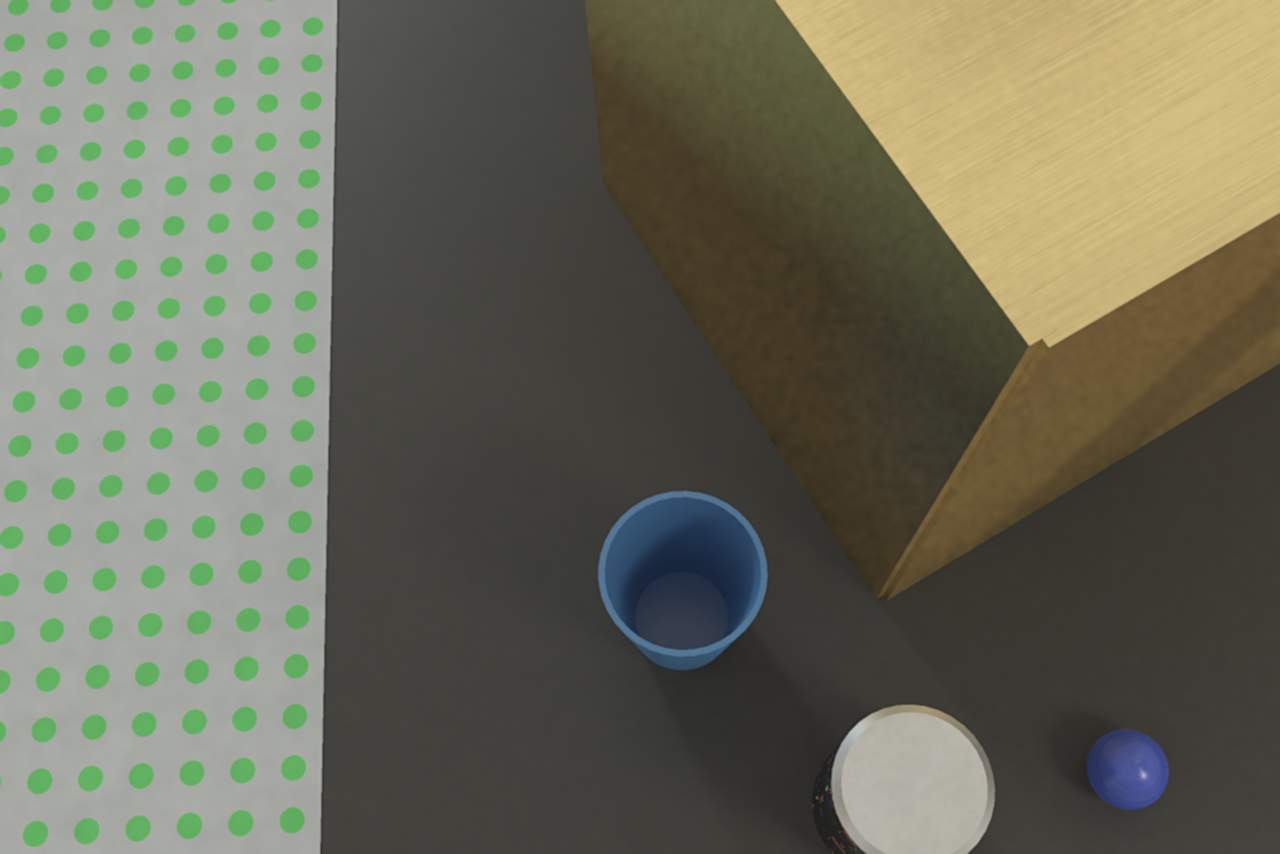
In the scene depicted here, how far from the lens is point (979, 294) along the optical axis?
18.57 inches

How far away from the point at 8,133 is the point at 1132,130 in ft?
5.857

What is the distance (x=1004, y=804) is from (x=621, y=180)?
0.400m

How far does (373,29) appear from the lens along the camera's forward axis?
0.932 metres

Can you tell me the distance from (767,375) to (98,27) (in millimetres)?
1543

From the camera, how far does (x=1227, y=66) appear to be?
488 mm

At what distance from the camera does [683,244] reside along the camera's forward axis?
0.789m

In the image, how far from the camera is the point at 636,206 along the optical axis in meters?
0.843

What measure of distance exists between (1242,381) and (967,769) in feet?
0.993

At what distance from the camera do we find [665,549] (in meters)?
0.775

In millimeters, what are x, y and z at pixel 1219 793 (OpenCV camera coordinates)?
(303, 191, 770)

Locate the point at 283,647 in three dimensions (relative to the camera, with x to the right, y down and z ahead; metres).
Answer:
(-0.413, 0.256, 1.709)

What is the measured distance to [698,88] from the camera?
24.66 inches

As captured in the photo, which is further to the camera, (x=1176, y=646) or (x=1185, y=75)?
(x=1176, y=646)

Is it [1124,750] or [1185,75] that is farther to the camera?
[1124,750]

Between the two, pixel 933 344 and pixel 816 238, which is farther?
pixel 816 238

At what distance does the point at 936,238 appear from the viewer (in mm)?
480
